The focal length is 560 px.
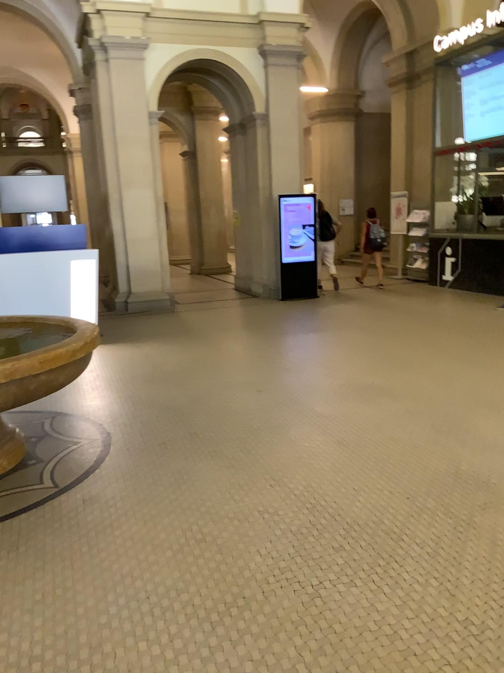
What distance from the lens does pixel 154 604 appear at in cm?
218

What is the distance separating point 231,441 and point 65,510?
1.16 metres

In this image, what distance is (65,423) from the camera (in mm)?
4125

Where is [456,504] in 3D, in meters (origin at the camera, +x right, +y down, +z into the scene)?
(1.02, 0.85, 2.81)

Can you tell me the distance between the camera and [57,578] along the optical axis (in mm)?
2375

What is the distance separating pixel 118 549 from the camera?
2562mm

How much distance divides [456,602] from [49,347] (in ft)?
7.59

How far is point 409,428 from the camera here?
12.5 feet

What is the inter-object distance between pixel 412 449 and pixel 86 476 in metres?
1.98

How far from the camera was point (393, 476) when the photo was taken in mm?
3141

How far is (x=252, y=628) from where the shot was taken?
203cm

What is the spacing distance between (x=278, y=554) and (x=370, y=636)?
58 centimetres

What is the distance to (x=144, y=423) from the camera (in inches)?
161

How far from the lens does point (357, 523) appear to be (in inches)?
105

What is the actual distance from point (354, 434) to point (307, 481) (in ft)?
2.49

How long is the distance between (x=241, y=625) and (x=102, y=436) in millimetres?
2107

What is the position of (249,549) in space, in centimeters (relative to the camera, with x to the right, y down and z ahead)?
(-2, 96, 251)

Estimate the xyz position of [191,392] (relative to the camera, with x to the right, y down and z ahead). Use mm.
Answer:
(-519, 483, 4746)
